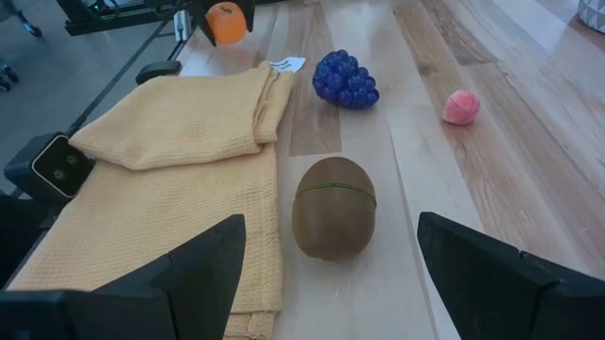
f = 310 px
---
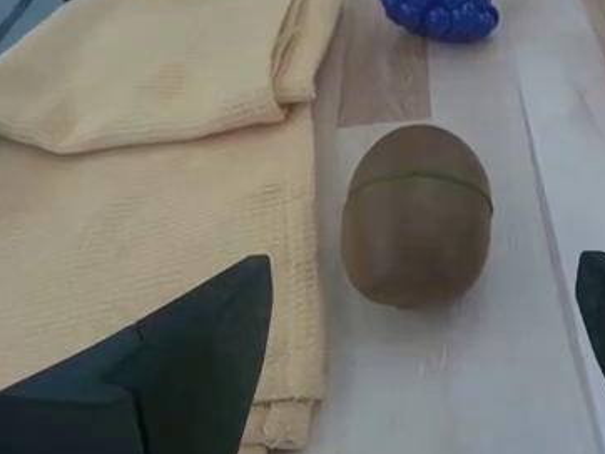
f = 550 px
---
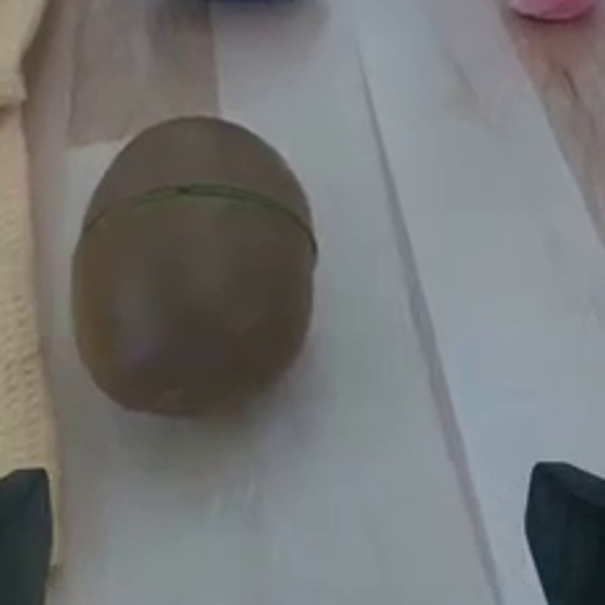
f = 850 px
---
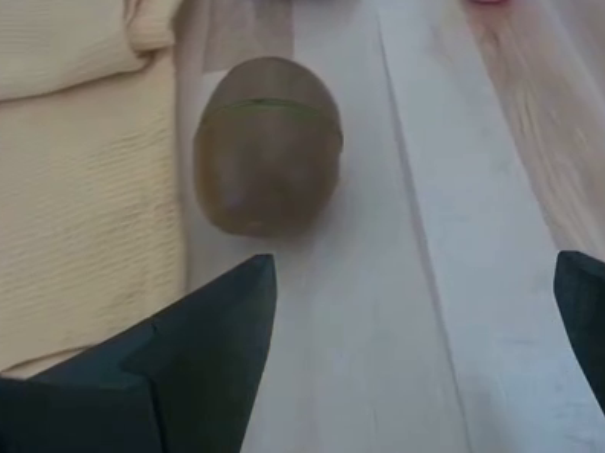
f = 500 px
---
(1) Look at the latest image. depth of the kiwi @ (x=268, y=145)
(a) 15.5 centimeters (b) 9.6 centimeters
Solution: a
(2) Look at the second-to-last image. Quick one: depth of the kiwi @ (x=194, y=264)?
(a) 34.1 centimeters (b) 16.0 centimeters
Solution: b
